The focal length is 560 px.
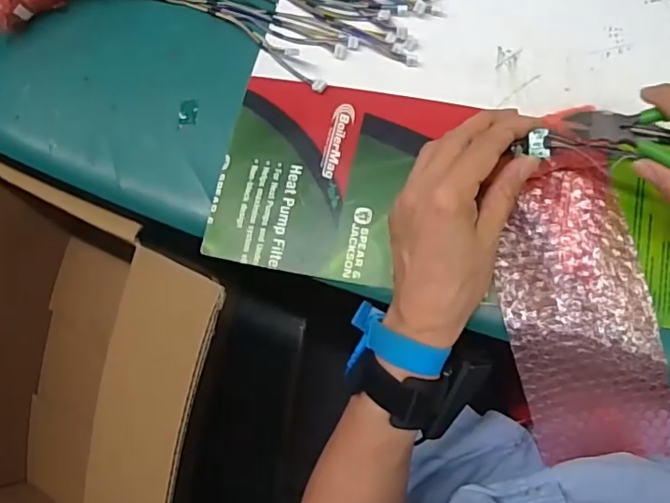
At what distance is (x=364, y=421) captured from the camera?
33.6cm

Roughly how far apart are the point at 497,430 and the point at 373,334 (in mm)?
196

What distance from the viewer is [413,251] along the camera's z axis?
1.057ft

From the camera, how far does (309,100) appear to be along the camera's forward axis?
1.326 ft

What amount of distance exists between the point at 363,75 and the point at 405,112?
0.044 m

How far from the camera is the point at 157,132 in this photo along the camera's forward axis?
0.428 m

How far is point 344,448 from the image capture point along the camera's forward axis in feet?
1.117

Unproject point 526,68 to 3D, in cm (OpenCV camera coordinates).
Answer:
(13.5, -13.5, 37.9)

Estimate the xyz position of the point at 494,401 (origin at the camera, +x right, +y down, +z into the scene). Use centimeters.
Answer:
(14.4, 14.2, 50.1)

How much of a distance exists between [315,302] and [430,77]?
359 millimetres

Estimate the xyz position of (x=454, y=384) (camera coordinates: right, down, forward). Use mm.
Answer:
(75, 87, 356)

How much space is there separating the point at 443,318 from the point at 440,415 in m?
0.086

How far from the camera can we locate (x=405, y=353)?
0.331 meters

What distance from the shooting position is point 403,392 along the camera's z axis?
1.064 ft

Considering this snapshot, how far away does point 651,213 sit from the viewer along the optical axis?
1.124 ft

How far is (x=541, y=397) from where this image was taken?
0.354m
